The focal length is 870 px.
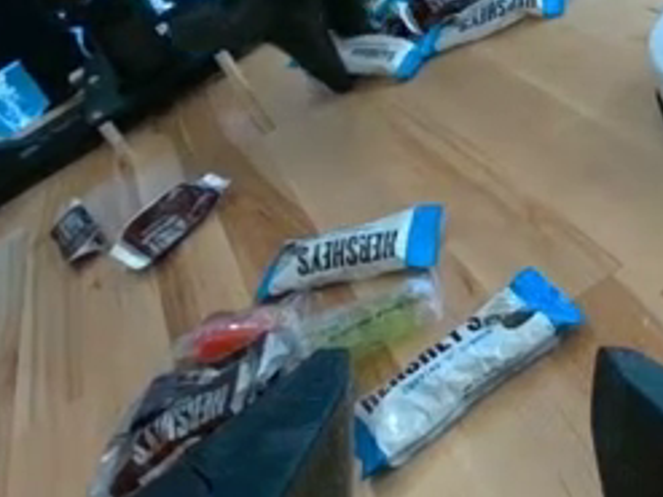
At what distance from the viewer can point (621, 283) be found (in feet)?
1.002

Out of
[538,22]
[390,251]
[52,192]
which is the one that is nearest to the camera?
[390,251]

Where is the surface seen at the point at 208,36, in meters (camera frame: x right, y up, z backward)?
(-0.070, 0.124, -0.510)

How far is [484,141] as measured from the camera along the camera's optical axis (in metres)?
0.428

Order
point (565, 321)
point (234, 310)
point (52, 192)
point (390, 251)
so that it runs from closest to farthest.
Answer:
1. point (565, 321)
2. point (390, 251)
3. point (234, 310)
4. point (52, 192)

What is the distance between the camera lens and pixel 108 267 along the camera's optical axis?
530 mm

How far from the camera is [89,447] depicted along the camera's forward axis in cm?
39.4

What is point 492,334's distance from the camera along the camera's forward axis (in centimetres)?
29.8

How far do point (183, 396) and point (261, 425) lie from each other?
28.3cm

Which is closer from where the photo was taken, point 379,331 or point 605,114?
point 379,331

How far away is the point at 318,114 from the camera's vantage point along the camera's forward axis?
55.5cm

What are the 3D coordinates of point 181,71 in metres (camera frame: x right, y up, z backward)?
(-0.119, 0.144, -0.713)

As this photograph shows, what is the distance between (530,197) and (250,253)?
0.507 feet

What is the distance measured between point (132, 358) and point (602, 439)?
36.0 cm

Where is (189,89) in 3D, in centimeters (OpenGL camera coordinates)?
(-11.4, 13.0, -71.9)

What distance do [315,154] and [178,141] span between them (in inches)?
6.45

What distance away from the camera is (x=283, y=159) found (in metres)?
0.526

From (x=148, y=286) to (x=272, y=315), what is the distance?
0.415 ft

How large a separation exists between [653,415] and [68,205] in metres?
0.611

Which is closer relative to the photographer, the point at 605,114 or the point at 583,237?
the point at 583,237

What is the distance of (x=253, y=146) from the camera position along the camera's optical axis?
56.5 cm

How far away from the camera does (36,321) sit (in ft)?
1.709
